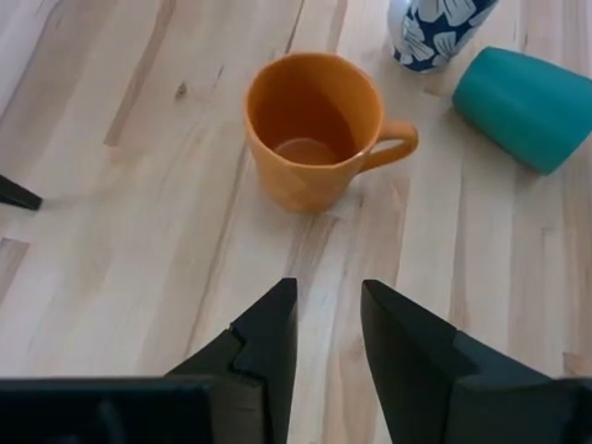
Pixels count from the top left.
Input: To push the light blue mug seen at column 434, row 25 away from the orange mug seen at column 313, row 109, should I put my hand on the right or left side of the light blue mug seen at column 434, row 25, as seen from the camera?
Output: left
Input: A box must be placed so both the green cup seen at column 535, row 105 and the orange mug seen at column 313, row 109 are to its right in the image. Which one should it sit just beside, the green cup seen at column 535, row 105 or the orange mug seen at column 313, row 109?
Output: the orange mug
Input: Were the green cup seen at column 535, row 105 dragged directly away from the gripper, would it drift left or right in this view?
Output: right
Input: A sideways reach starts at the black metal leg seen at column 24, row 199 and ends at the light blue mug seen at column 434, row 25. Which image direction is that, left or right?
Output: right
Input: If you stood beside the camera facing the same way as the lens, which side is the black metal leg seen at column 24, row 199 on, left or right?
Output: left
